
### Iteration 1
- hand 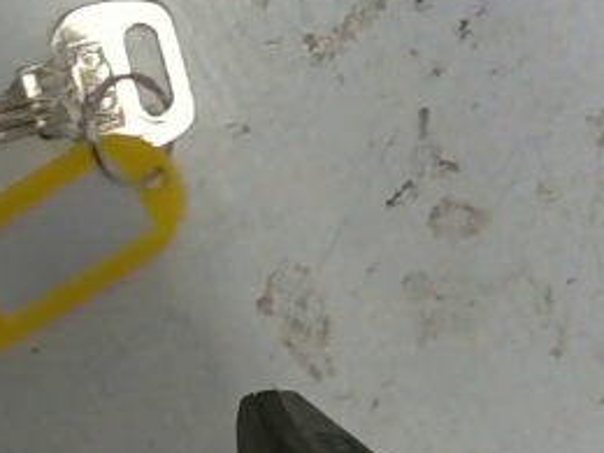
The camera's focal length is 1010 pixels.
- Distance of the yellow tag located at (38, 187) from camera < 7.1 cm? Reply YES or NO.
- NO
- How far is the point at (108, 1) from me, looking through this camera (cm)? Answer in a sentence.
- Its depth is about 15.9 cm.
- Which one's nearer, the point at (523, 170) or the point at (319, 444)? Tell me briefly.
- The point at (319, 444), I think.
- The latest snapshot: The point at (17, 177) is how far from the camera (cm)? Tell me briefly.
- Estimated at 16.0 cm.

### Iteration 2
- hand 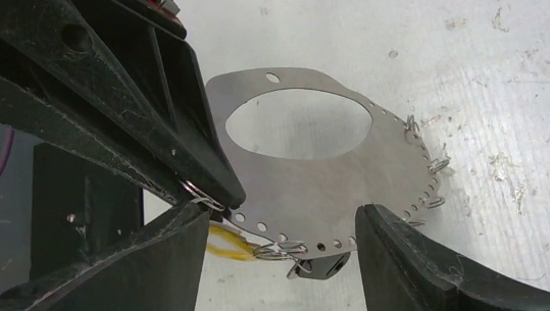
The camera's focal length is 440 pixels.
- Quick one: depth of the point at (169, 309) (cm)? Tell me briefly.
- 10.9 cm or so.
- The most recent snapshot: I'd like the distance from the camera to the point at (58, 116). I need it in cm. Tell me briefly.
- Depth: 15.0 cm.
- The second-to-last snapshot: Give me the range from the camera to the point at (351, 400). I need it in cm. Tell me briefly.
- 18.4 cm or so.
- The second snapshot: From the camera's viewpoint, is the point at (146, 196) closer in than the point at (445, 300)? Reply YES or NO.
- NO
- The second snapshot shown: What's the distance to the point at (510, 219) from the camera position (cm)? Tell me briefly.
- 28.1 cm.
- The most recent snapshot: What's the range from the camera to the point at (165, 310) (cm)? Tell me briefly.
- 10.5 cm, roughly.
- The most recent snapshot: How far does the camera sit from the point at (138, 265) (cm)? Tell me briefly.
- About 9.0 cm.
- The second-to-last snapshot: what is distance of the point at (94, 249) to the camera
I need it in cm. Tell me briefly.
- Roughly 16.6 cm.
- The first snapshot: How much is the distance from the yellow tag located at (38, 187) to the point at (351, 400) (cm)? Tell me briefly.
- Around 6.8 cm.
